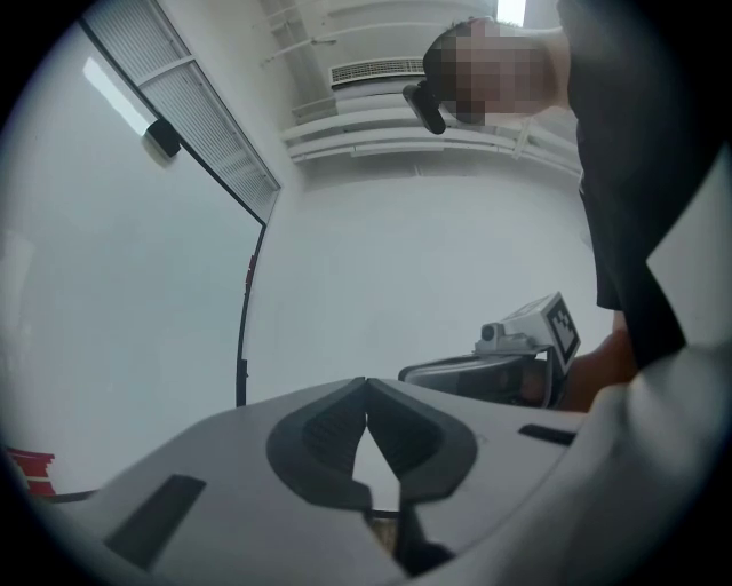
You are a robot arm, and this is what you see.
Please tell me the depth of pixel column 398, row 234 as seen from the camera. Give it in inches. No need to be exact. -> approximately 47 inches
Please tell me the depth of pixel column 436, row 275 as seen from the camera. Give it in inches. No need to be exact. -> approximately 42 inches
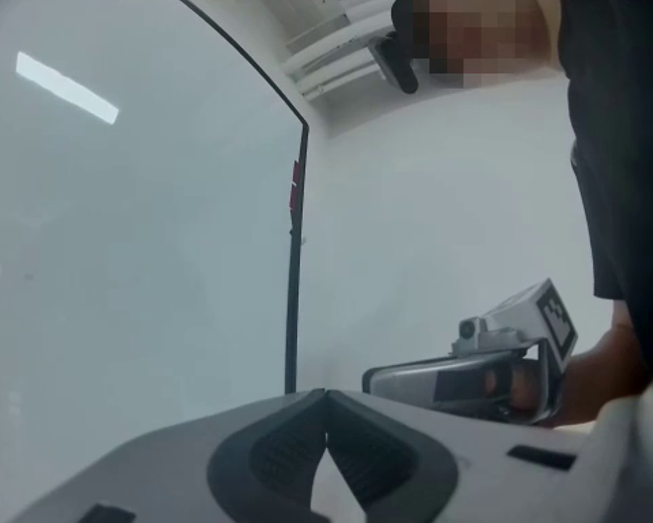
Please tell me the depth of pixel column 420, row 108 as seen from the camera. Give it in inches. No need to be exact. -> approximately 42 inches
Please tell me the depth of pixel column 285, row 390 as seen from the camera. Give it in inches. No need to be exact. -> approximately 9 inches
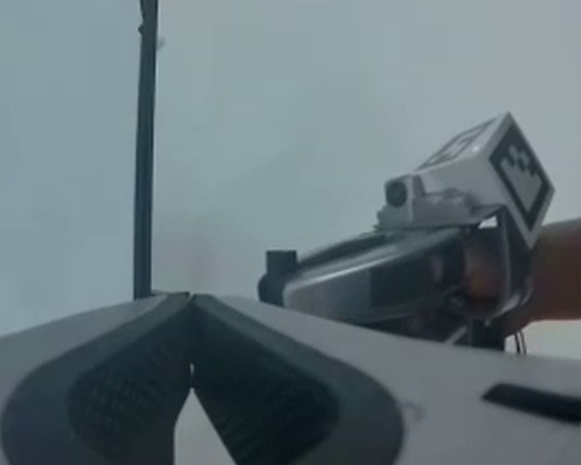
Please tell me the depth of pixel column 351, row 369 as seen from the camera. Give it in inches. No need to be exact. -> approximately 3 inches
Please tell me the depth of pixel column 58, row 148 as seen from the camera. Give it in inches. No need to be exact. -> approximately 7 inches
